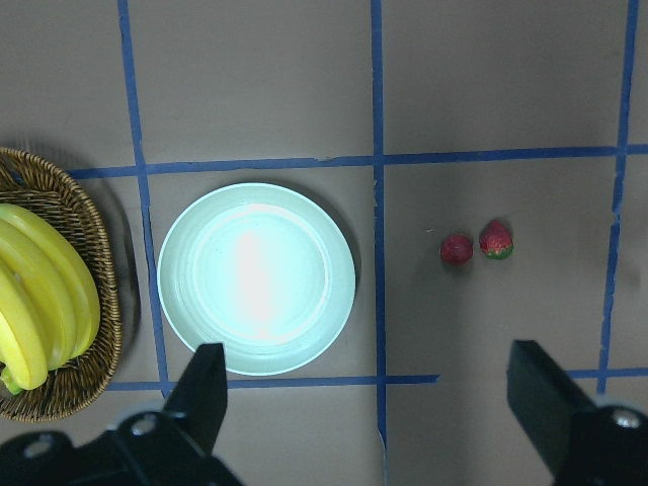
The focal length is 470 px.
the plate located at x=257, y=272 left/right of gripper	Left.
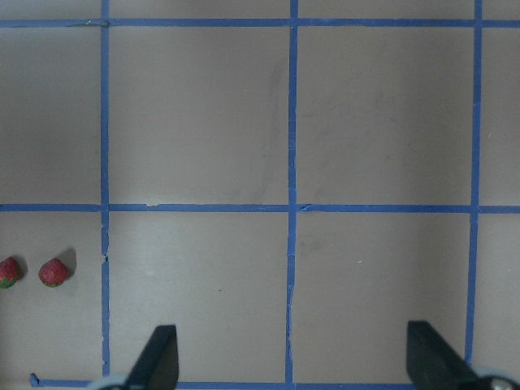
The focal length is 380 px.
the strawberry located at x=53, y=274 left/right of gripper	Left.
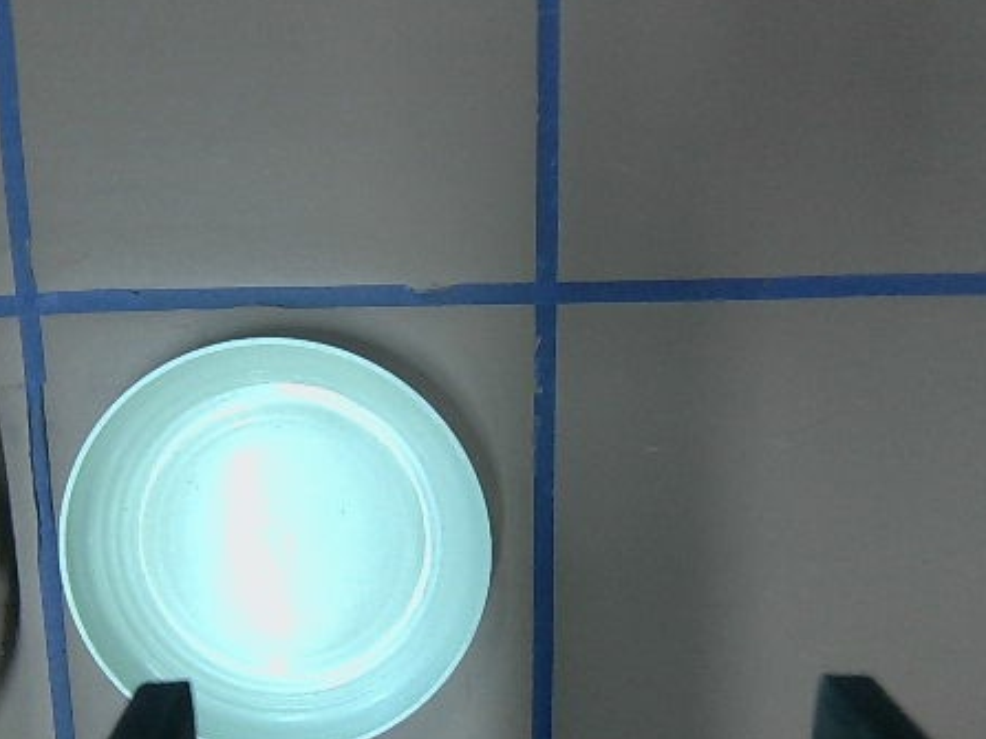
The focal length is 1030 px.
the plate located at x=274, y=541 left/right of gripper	Left.
